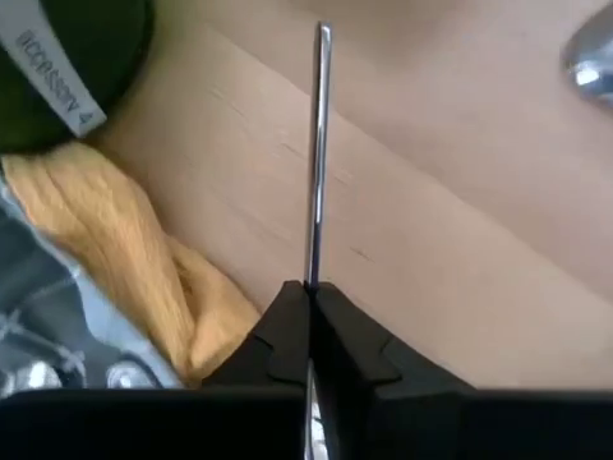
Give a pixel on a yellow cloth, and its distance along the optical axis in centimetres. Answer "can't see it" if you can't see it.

column 121, row 243, 13.9 cm

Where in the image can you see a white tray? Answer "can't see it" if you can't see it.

can't see it

